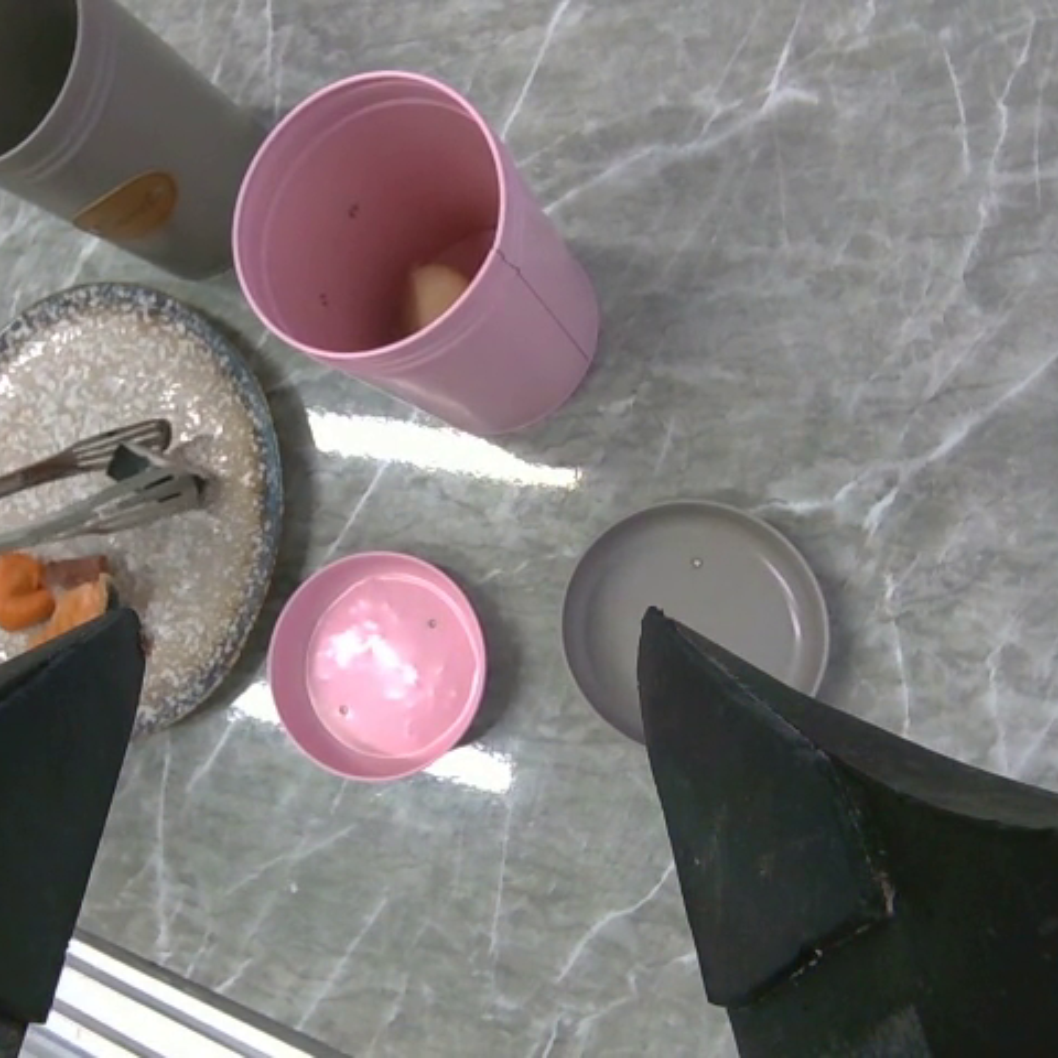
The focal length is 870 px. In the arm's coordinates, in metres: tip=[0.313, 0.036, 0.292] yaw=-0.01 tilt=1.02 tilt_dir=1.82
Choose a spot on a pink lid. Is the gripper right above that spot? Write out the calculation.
Pink lid: pixel (378, 666)
Going straight down, the gripper lands at: (643, 613)
Error right in the image ≈ -0.133 m
Error up in the image ≈ -0.027 m
Image right, in the arm's axes = (cos(yaw), sin(yaw)) = (cos(-0.01), sin(-0.01)) = (1.000, -0.010)
Image up, in the arm's axes = (-sin(yaw), cos(yaw)) = (0.010, 1.000)
Move = error right × image right + error up × image up = -0.133 × (1.000, -0.010) + (-0.027) × (0.010, 1.000) = (-0.133, -0.026) m
Target = tip + move = (0.313, 0.036) + (-0.133, -0.026) = (0.180, 0.010) m
Length of the move = √((-0.133)² + (-0.026)²) = 0.136 m
Lined up (within 0.02 m)? 0.136 ≥ 0.02, so no
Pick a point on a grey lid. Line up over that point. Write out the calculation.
Grey lid: pixel (699, 560)
Going straight down, the gripper lands at: (643, 613)
Error right in the image ≈ 0.027 m
Error up in the image ≈ 0.024 m
Image right, in the arm's axes = (cos(yaw), sin(yaw)) = (cos(-0.01), sin(-0.01)) = (1.000, -0.010)
Image up, in the arm's axes = (-sin(yaw), cos(yaw)) = (0.010, 1.000)
Move = error right × image right + error up × image up = 0.027 × (1.000, -0.010) + 0.024 × (0.010, 1.000) = (0.027, 0.024) m
Target = tip + move = (0.313, 0.036) + (0.027, 0.024) = (0.340, 0.060) m
Length of the move = √(0.027² + 0.024²) = 0.036 m
Lined up to begin with (within 0.02 m)? 0.036 ≥ 0.02, so no
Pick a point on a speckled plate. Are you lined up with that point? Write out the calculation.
Speckled plate: pixel (98, 358)
Going straight down, the gripper lands at: (643, 613)
Error right in the image ≈ -0.322 m
Error up in the image ≈ 0.155 m
Image right, in the arm's axes = (cos(yaw), sin(yaw)) = (cos(-0.01), sin(-0.01)) = (1.000, -0.010)
Image up, in the arm's axes = (-sin(yaw), cos(yaw)) = (0.010, 1.000)
Move = error right × image right + error up × image up = -0.322 × (1.000, -0.010) + 0.155 × (0.010, 1.000) = (-0.320, 0.158) m
Target = tip + move = (0.313, 0.036) + (-0.320, 0.158) = (-0.007, 0.194) m
Length of the move = √((-0.320)² + 0.158²) = 0.357 m
Lined up (within 0.02 m)? 0.357 ≥ 0.02, so no
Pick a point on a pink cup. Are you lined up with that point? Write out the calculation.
Pink cup: pixel (386, 177)
Going straight down, the gripper lands at: (643, 613)
Error right in the image ≈ -0.088 m
Error up in the image ≈ 0.186 m
Image right, in the arm's axes = (cos(yaw), sin(yaw)) = (cos(-0.01), sin(-0.01)) = (1.000, -0.010)
Image up, in the arm's axes = (-sin(yaw), cos(yaw)) = (0.010, 1.000)
Move = error right × image right + error up × image up = -0.088 × (1.000, -0.010) + 0.186 × (0.010, 1.000) = (-0.086, 0.187) m
Target = tip + move = (0.313, 0.036) + (-0.086, 0.187) = (0.227, 0.223) m
Length of the move = √((-0.086)² + 0.187²) = 0.206 m
Lined up (within 0.02 m)? 0.206 ≥ 0.02, so no
